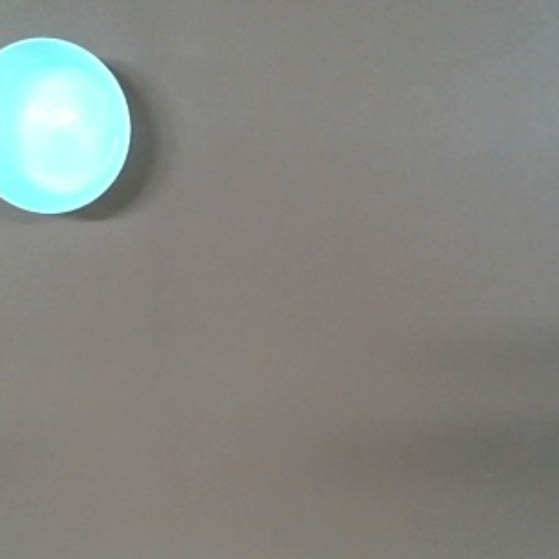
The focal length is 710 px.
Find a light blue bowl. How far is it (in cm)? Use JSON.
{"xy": [44, 112], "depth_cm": 53.4}
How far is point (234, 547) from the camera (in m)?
0.608
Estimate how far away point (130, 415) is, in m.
0.586
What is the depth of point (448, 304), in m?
0.558
